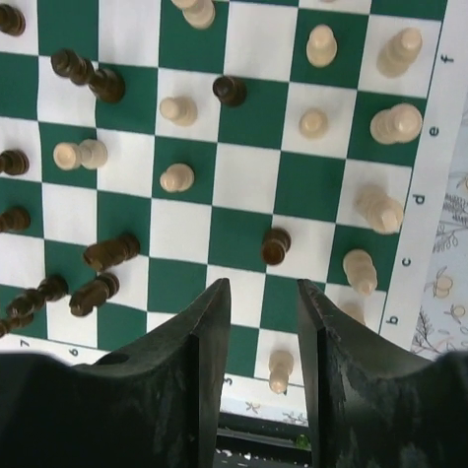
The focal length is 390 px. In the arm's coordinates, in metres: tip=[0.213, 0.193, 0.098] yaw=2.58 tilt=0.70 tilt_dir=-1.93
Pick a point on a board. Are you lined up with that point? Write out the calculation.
Board: at (246, 177)
Going straight down, the gripper lands at: (278, 257)
Gap right in the image ≈ -0.023 m
Gap up in the image ≈ 0.040 m
Image right, in the arm's axes = (cos(yaw), sin(yaw)) = (cos(2.58), sin(2.58)) = (-0.846, 0.533)
Image up, in the arm's axes = (-sin(yaw), cos(yaw)) = (-0.533, -0.846)
Move = gap right × image right + gap up × image up = -0.023 × (-0.846, 0.533) + 0.040 × (-0.533, -0.846) = (-0.002, -0.046) m
Target = tip + move = (0.213, 0.193) + (-0.002, -0.046) = (0.211, 0.147) m
Length of the move = √((-0.002)² + (-0.046)²) = 0.046 m
Lined up (within 0.02 m)? 0.046 ≥ 0.02, so no
